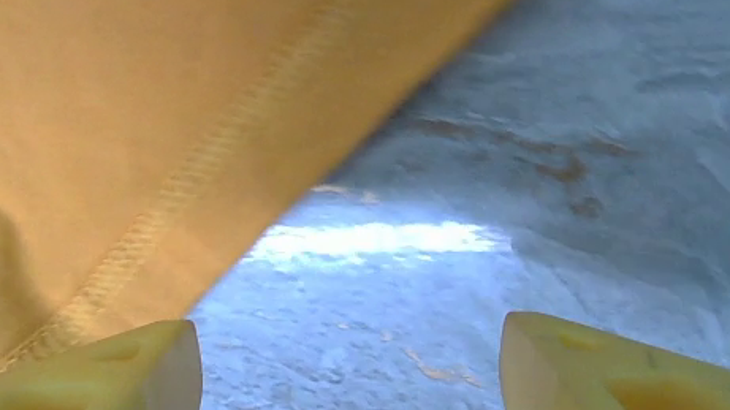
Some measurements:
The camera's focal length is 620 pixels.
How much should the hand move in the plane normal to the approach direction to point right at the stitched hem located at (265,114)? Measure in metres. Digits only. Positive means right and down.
-0.016, -0.022
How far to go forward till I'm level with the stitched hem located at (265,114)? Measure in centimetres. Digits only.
3.6
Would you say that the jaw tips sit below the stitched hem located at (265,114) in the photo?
yes
